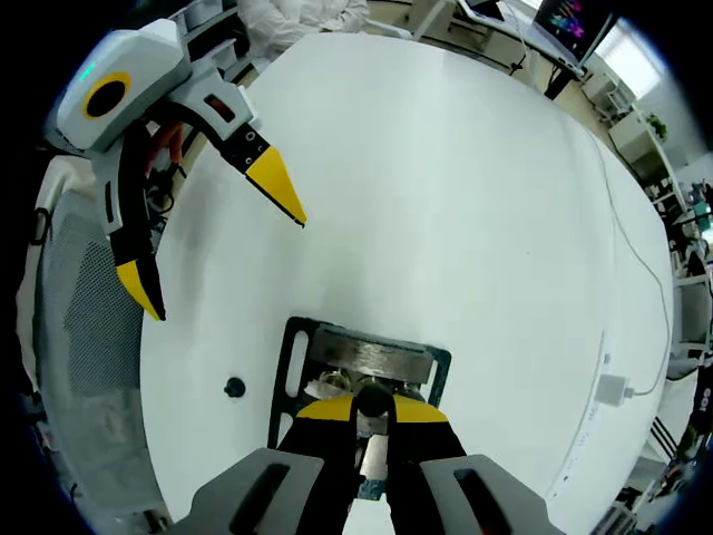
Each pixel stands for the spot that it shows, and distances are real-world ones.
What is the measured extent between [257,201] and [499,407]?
11.97 inches

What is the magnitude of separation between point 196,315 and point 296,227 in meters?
0.127

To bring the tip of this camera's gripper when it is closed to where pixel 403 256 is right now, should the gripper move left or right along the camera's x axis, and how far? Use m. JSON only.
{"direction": "right", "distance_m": 0.026}

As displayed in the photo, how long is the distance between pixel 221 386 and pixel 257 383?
4.0cm

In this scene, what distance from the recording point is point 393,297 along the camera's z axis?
0.189m

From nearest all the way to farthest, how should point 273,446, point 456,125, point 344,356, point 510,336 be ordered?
point 344,356 → point 273,446 → point 510,336 → point 456,125

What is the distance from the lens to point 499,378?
0.185 metres

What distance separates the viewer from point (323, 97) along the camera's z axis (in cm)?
21.6

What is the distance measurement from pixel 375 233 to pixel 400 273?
39 millimetres

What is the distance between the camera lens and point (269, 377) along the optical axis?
17.5 cm

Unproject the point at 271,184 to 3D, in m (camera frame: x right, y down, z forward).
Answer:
(-0.051, -0.053, 0.111)

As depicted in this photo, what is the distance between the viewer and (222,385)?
0.171 m

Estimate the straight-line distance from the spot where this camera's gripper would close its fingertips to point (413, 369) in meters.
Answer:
0.031

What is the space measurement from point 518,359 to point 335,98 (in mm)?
349

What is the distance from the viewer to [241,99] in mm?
82

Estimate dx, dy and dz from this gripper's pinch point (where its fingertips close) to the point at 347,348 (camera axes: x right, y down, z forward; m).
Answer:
(-0.016, -0.022, 0.015)

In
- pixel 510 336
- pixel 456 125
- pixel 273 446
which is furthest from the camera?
pixel 456 125

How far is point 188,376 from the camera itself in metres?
0.169

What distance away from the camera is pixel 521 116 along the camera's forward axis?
0.772 ft

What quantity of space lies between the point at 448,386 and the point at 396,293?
0.093m

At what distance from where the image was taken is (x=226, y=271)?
0.184 metres

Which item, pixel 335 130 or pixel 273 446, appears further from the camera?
pixel 335 130

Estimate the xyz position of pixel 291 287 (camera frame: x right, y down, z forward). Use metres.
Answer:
(-0.062, 0.003, 0.186)

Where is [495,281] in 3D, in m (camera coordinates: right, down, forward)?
(0.118, -0.002, 0.196)

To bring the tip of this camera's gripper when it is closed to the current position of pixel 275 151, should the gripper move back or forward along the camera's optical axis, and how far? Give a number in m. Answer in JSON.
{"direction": "back", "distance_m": 0.020}

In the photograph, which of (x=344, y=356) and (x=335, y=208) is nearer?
(x=344, y=356)
